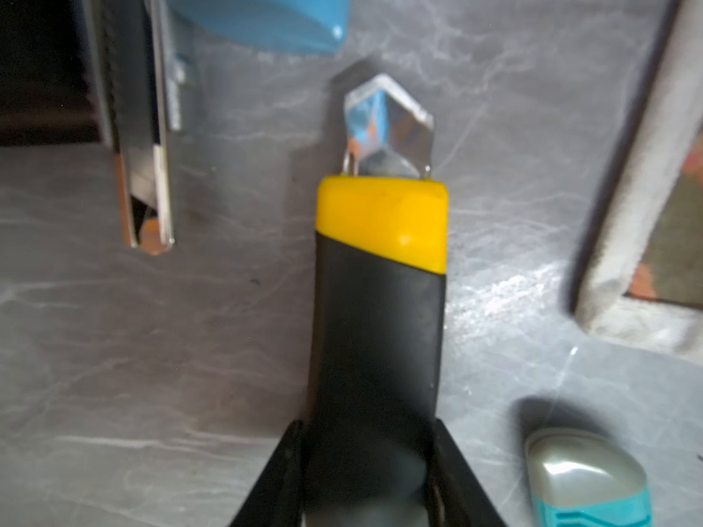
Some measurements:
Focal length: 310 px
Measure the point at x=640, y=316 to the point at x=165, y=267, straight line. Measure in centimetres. 13.0
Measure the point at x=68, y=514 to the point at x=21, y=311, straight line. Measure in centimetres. 7.2
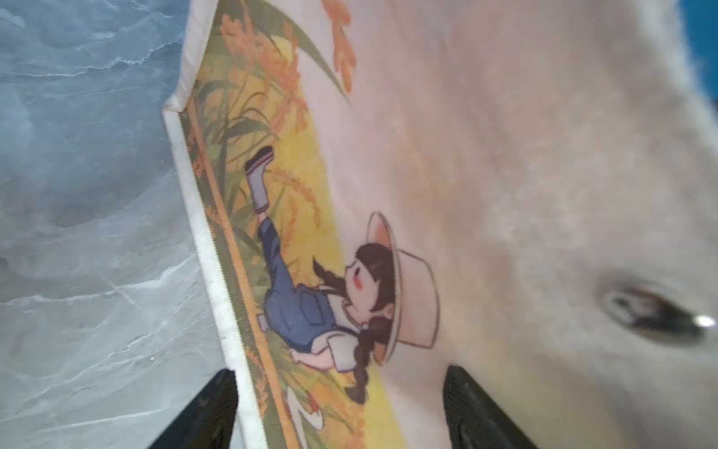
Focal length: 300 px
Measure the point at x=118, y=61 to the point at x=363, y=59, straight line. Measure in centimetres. 23.0
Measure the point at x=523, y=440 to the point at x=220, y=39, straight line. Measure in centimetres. 18.9
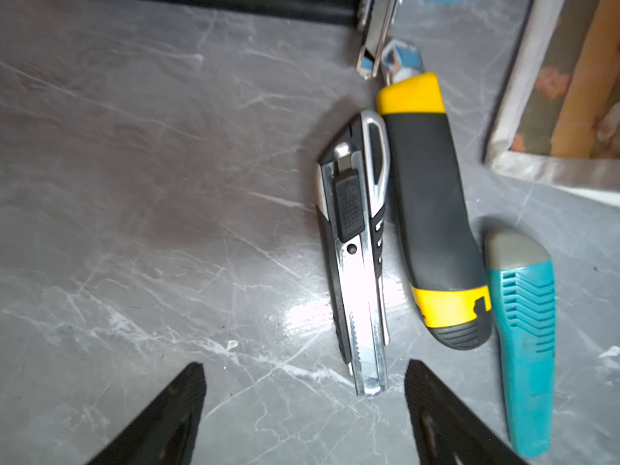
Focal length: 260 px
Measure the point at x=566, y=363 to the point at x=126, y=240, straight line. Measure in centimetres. 28.7
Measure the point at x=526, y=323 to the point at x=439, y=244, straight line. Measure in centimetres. 7.3
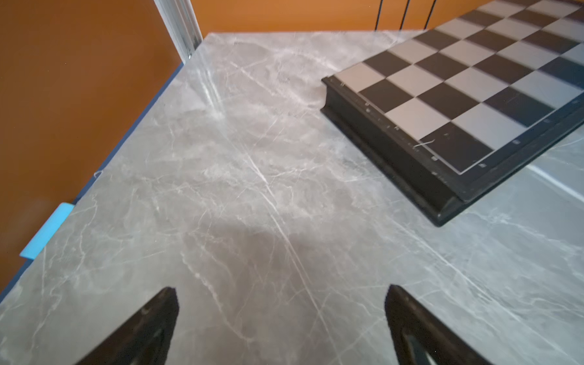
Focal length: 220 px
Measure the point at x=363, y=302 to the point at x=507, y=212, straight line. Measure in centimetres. 13.3
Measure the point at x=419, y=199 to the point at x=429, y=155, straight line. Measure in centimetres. 3.7
